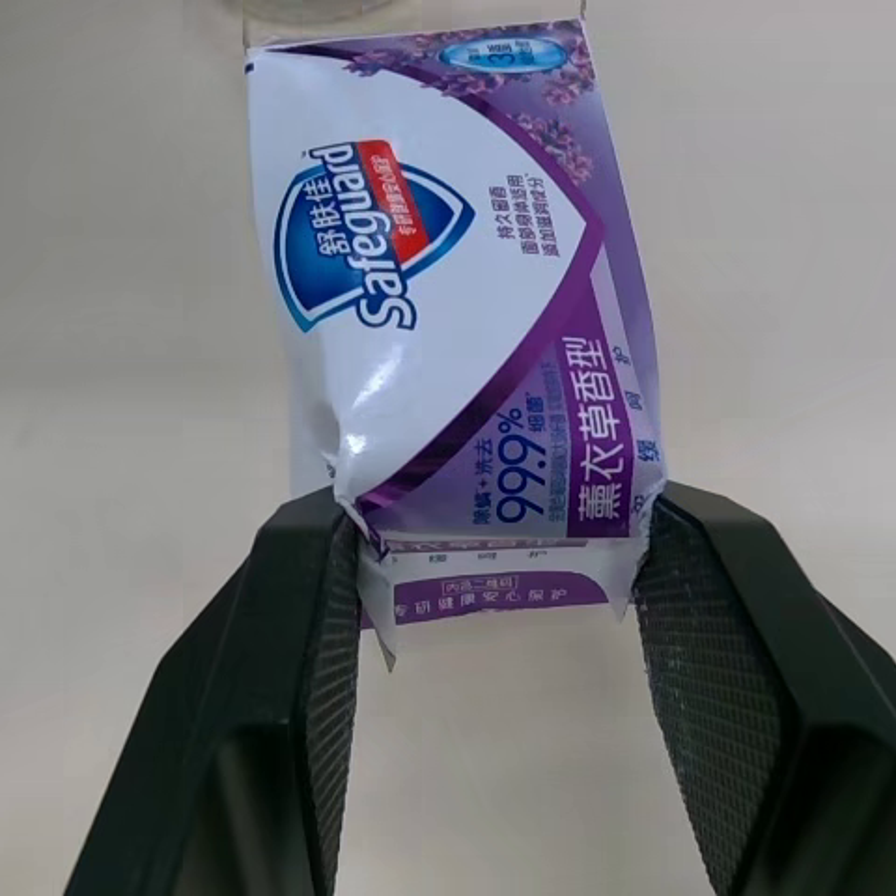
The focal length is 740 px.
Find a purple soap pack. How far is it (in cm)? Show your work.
Pixel: (448, 251)
Edges: (289, 354), (647, 301)
Apparent size = sqrt((647 - 289)^2 + (354 - 301)^2) = 362 px
Actual size ≈ 4.5 cm
Depth = focal length * actual size / apparent size = 740 * 4.5 / 362 = 9.2 cm
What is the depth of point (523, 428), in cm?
8.3
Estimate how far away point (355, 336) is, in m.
0.087
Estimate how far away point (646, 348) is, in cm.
9.0
